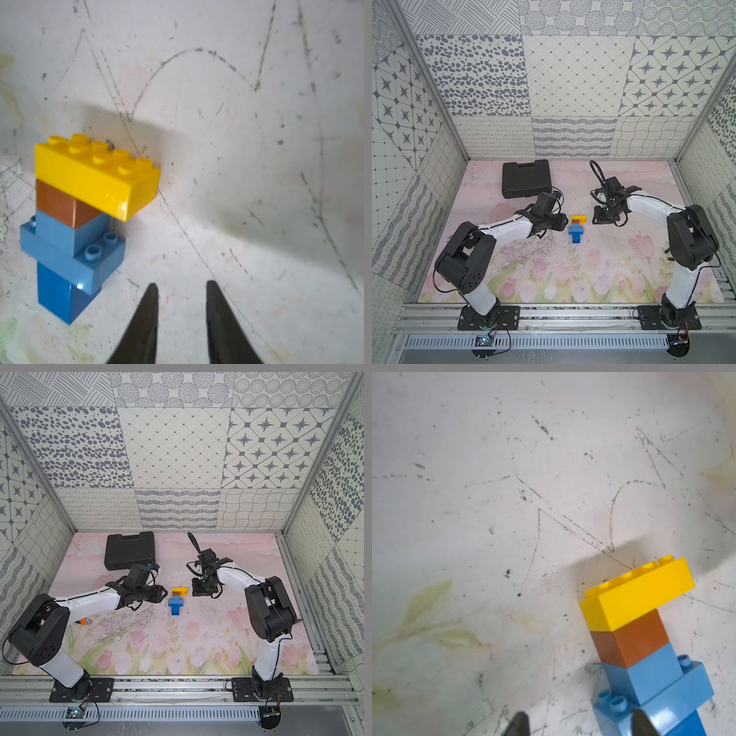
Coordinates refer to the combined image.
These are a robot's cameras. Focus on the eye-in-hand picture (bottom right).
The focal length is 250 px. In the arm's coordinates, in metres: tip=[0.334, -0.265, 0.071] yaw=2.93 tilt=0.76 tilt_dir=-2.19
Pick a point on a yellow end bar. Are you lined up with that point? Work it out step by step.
Yellow end bar: pixel (637, 596)
Spot straight below the gripper: (549, 698)
Offset right in the image ≈ 0.041 m
Offset up in the image ≈ 0.052 m
Image right, in the arm's axes = (cos(yaw), sin(yaw)) = (cos(2.93), sin(2.93)) = (-0.978, 0.210)
Image up, in the arm's axes = (-sin(yaw), cos(yaw)) = (-0.210, -0.978)
Move = offset right * image right + offset up * image up = 0.041 * (-0.978, 0.210) + 0.052 * (-0.210, -0.978) = (-0.051, -0.042) m
New position = tip + move = (0.334, -0.265) + (-0.051, -0.042) = (0.283, -0.307) m
Length of the move = sqrt((-0.051)^2 + (-0.042)^2) = 0.066 m
Lined up (within 0.02 m)? 0.066 >= 0.02, so no
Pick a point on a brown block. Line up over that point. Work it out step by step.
Brown block: pixel (633, 642)
Spot straight below the gripper: (549, 698)
Offset right in the image ≈ 0.038 m
Offset up in the image ≈ 0.029 m
Image right, in the arm's axes = (cos(yaw), sin(yaw)) = (cos(2.93), sin(2.93)) = (-0.978, 0.210)
Image up, in the arm's axes = (-sin(yaw), cos(yaw)) = (-0.210, -0.978)
Move = offset right * image right + offset up * image up = 0.038 * (-0.978, 0.210) + 0.029 * (-0.210, -0.978) = (-0.043, -0.020) m
New position = tip + move = (0.334, -0.265) + (-0.043, -0.020) = (0.291, -0.285) m
Length of the move = sqrt((-0.043)^2 + (-0.020)^2) = 0.047 m
Lined up already (within 0.02 m)? 0.047 >= 0.02, so no
